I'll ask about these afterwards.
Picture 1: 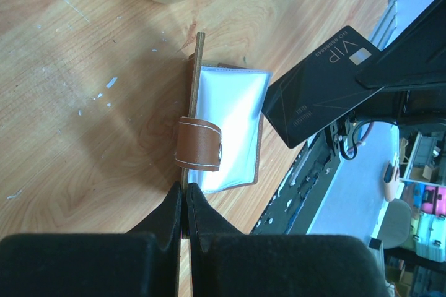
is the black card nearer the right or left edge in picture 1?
right
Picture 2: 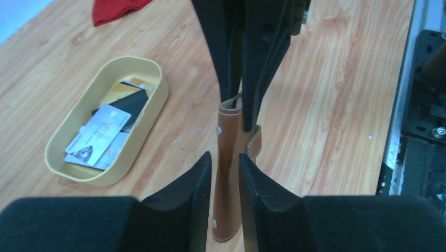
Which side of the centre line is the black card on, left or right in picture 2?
left
